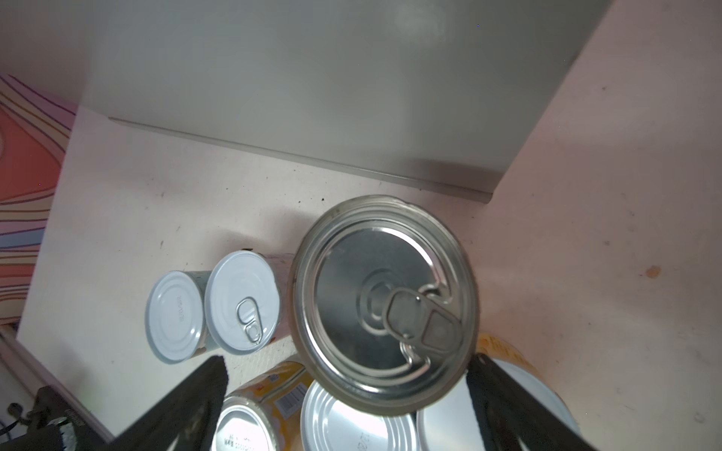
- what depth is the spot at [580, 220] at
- 6.9 inches
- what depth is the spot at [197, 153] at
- 13.0 inches
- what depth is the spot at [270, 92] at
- 5.1 inches
